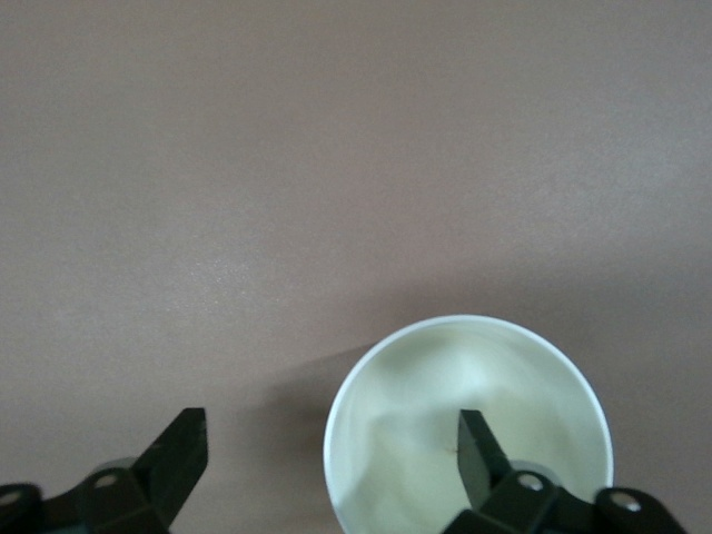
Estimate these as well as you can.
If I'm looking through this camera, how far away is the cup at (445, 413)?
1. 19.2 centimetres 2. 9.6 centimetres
1. 19.2 centimetres

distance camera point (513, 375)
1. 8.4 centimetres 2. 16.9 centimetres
2. 16.9 centimetres

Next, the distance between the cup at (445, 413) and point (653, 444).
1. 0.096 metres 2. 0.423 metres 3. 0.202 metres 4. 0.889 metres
1. 0.096 metres

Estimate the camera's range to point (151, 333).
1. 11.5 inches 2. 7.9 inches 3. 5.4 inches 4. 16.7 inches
2. 7.9 inches

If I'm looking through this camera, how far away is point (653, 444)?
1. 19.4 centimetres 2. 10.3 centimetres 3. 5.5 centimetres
1. 19.4 centimetres

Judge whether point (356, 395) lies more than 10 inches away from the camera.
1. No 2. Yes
1. No

